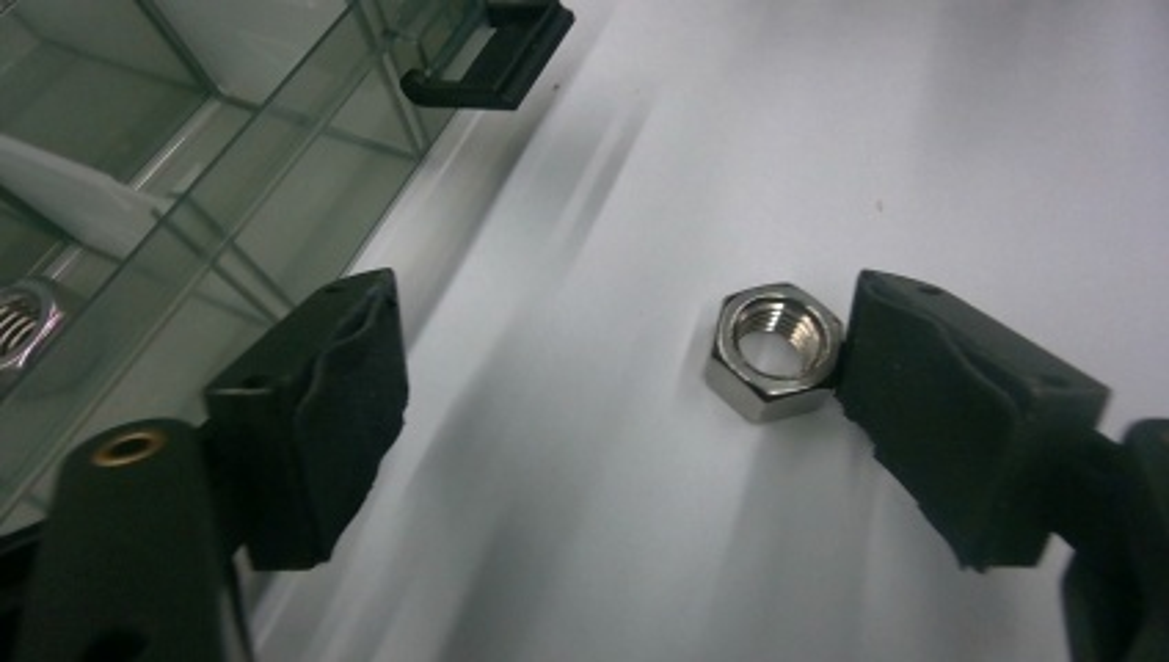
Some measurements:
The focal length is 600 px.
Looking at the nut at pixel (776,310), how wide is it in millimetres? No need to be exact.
Approx. 19 millimeters
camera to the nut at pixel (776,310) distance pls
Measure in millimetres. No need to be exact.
Approx. 105 millimeters
